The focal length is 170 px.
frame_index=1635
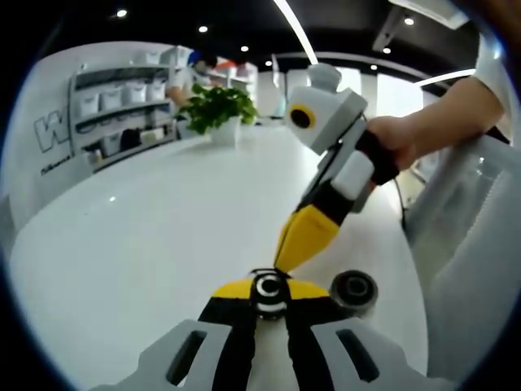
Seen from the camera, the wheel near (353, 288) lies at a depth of 11 cm.
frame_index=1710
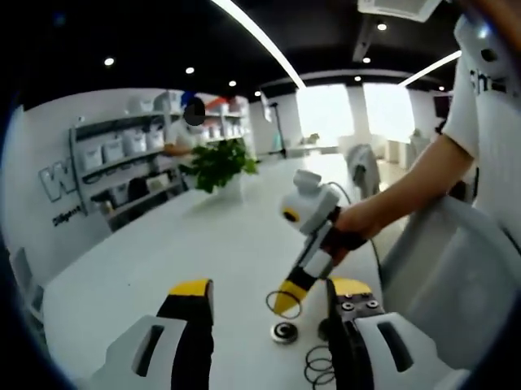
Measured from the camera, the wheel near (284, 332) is 19 cm away.
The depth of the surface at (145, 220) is 81 cm.
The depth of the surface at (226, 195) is 86 cm.
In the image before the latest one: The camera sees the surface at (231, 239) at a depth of 20 cm.
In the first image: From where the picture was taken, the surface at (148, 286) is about 13 cm away.
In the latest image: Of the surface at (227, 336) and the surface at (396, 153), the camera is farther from the surface at (396, 153).
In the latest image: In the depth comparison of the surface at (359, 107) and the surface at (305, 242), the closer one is the surface at (305, 242).
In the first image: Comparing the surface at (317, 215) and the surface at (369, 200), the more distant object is the surface at (369, 200).
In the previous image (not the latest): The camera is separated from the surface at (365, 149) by 11 cm.
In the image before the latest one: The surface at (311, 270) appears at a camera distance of 15 cm.
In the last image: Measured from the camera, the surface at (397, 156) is 350 cm away.
